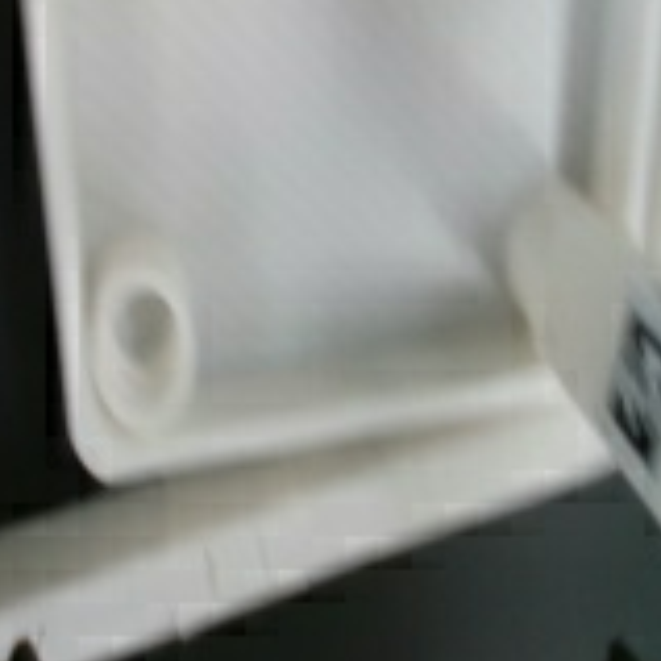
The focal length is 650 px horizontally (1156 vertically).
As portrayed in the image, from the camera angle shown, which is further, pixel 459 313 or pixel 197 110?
pixel 459 313

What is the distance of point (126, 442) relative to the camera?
0.723 ft

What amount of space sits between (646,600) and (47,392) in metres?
0.29

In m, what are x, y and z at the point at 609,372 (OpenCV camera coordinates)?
(0.090, 0.008, 0.221)

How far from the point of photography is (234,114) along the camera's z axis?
0.23 m

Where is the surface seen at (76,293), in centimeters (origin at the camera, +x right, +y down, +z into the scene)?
(-8.2, -0.7, 20.7)

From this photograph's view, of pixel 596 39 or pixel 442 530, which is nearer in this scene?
pixel 596 39

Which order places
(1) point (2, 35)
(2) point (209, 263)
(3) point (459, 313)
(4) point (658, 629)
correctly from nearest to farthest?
1. (1) point (2, 35)
2. (2) point (209, 263)
3. (3) point (459, 313)
4. (4) point (658, 629)

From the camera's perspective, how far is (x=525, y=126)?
26.9 centimetres

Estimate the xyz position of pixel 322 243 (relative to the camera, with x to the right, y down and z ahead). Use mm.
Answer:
(-3, -19, 255)

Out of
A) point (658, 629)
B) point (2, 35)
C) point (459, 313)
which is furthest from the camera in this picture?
point (658, 629)

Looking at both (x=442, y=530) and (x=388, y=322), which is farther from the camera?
(x=442, y=530)

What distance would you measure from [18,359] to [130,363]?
46 mm

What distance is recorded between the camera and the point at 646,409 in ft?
0.68

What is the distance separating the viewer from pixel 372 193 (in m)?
0.26

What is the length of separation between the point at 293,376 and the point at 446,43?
0.09 meters

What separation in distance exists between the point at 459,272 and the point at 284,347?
0.07m

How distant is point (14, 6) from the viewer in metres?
0.21

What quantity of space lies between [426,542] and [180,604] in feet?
0.38

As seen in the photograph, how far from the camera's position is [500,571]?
1.038ft

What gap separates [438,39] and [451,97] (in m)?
0.01

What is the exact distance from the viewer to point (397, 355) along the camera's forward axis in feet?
0.89

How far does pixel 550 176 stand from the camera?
27.6 centimetres
